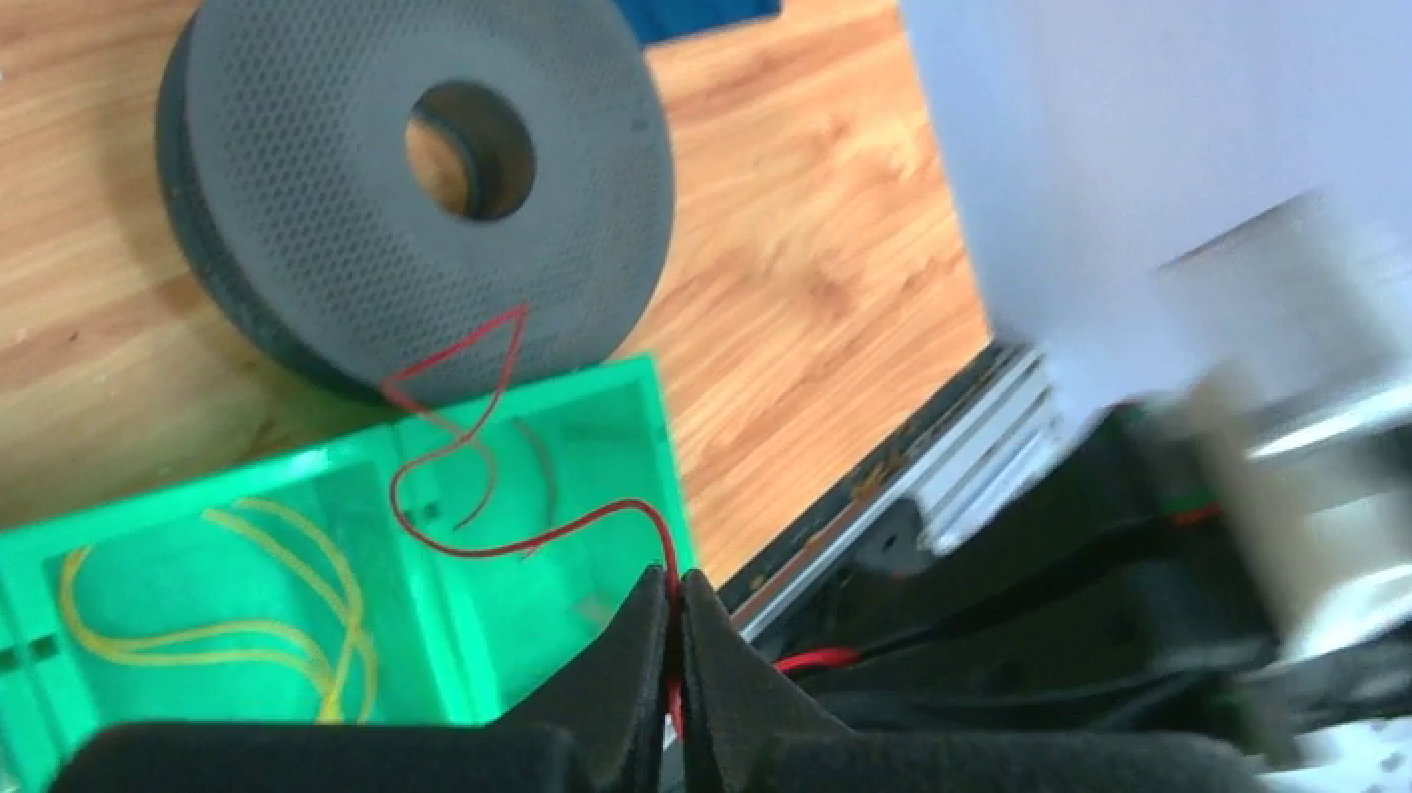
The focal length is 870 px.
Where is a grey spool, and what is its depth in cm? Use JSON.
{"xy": [327, 49], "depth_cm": 29.8}
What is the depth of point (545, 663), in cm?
42.9
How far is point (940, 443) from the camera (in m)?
0.655
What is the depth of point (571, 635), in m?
0.443
